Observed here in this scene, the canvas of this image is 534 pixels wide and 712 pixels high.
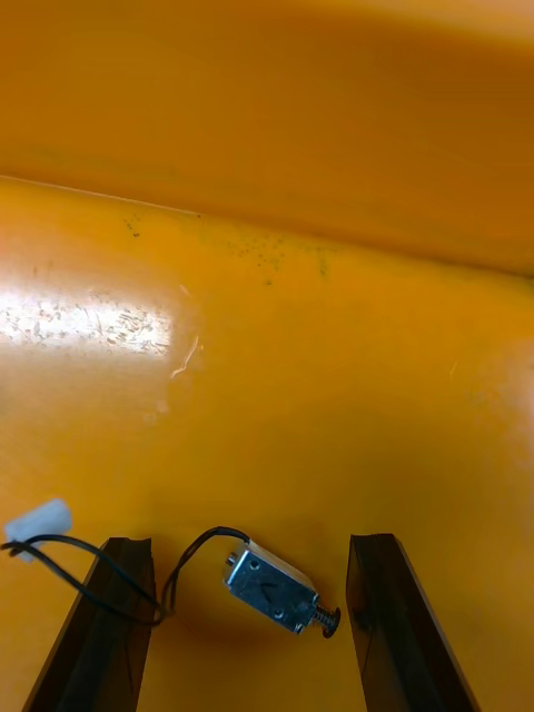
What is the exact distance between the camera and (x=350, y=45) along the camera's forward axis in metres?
0.062

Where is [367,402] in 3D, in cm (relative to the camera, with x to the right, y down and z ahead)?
(3.0, 1.5, 11.7)

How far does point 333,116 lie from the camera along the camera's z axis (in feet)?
0.251

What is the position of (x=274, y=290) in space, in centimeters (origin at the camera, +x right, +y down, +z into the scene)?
(0.5, -1.5, 11.9)

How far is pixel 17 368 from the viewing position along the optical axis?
0.112 metres

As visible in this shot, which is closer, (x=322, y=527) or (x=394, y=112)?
(x=394, y=112)

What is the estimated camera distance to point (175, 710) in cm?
10.3

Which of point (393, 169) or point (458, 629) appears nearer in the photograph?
point (393, 169)

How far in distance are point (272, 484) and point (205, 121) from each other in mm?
85

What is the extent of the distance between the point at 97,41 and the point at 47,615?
12.2cm

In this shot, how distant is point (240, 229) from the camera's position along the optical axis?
0.121 metres

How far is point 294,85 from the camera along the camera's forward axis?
7.1cm

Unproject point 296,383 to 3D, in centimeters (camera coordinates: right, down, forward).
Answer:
(1.1, 1.0, 11.6)

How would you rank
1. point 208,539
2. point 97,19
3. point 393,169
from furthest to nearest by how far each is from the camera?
1. point 208,539
2. point 393,169
3. point 97,19

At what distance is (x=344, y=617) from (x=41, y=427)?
90mm

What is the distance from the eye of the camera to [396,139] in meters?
0.080

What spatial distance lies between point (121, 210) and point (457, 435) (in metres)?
0.110

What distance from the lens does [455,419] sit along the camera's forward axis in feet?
0.385

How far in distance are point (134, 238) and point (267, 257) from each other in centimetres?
3.7

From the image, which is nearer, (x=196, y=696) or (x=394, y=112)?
(x=394, y=112)

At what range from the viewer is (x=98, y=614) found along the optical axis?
0.251 ft

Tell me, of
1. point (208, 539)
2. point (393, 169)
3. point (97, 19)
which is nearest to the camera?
point (97, 19)

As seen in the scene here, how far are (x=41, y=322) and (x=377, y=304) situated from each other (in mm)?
90
